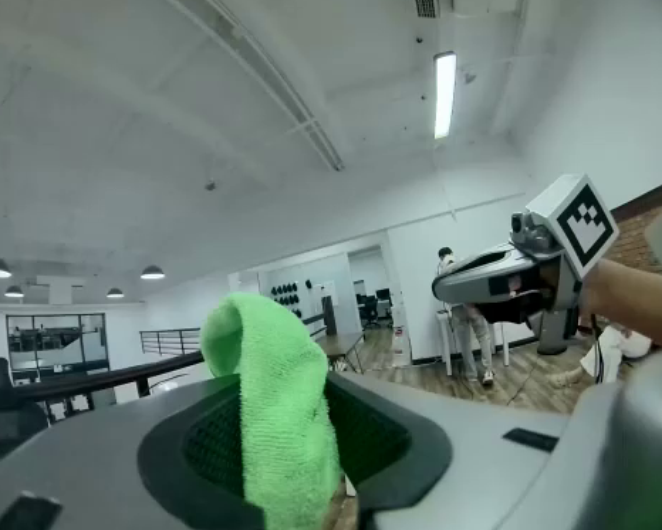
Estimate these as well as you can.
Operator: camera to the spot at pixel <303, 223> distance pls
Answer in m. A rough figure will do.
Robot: 3.9
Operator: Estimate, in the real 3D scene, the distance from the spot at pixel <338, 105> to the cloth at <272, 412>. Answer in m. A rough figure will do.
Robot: 3.2
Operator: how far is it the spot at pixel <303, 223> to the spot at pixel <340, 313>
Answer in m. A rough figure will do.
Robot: 2.6
